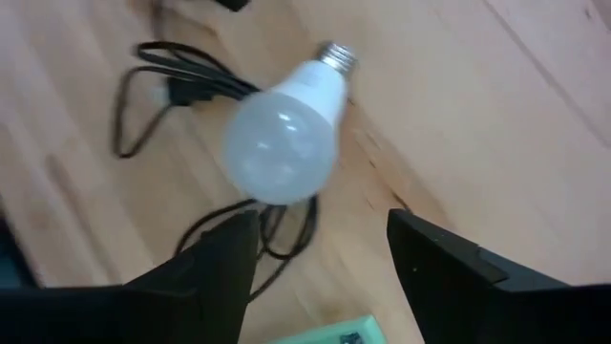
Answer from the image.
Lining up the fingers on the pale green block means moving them 1.0 inches right and 3.8 inches down.
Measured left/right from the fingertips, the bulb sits 0.8 inches left.
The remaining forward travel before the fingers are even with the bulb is 1.7 inches.
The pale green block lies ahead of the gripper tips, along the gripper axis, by 1.7 inches.
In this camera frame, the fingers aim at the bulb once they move up.
